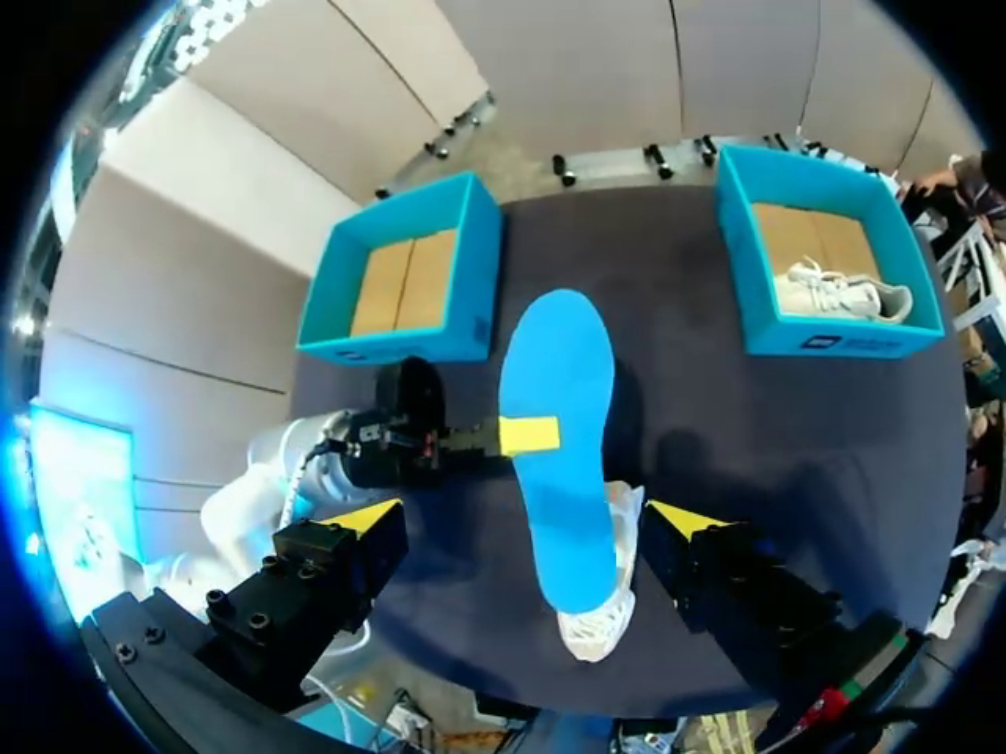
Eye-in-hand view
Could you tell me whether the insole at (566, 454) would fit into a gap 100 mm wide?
Yes
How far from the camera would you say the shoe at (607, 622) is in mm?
318 mm
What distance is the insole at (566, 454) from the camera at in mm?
224 mm
